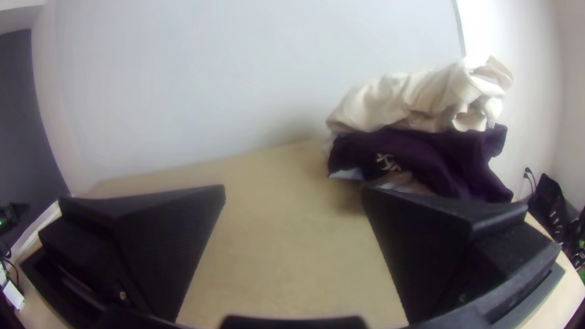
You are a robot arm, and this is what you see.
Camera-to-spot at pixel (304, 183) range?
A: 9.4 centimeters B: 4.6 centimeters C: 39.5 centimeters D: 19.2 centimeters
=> C: 39.5 centimeters
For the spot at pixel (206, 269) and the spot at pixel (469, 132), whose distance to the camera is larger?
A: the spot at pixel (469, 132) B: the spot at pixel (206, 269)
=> B: the spot at pixel (206, 269)
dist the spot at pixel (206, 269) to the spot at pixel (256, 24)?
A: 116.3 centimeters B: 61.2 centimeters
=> B: 61.2 centimeters
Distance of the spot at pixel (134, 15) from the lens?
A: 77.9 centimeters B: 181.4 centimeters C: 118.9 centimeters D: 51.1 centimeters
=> D: 51.1 centimeters
